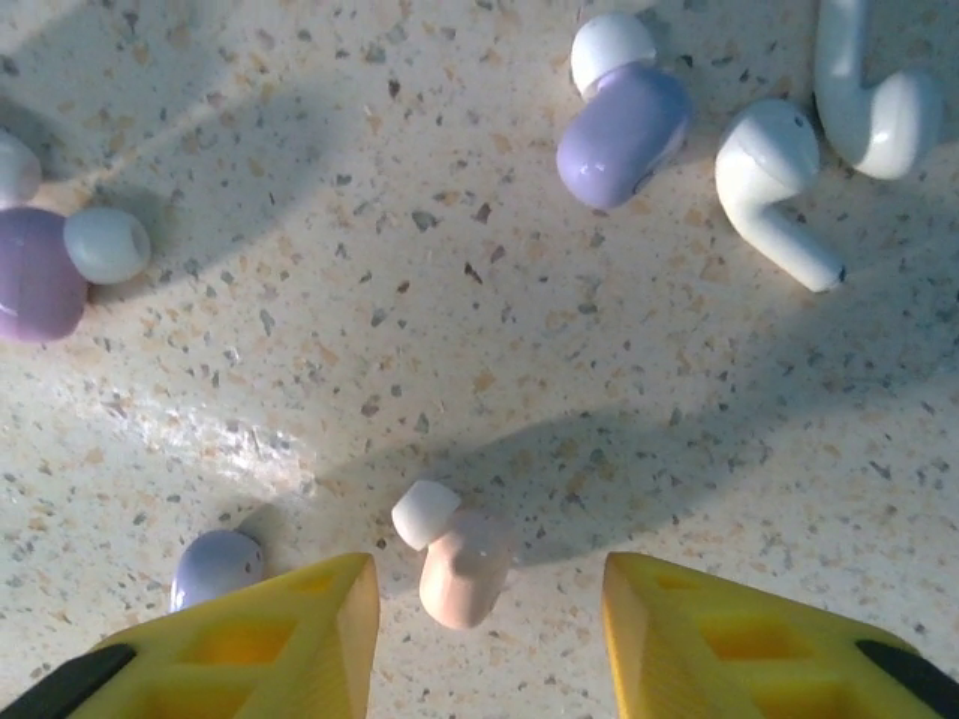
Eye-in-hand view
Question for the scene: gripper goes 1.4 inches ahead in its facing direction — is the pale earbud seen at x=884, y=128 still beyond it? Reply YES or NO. NO
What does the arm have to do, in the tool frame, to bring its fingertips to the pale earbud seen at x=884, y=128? right by 2.3 inches / up by 2.6 inches / forward by 1.0 inches
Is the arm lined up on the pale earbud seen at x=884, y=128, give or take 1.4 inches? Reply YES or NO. NO
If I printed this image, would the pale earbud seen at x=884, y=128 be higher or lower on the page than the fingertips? higher
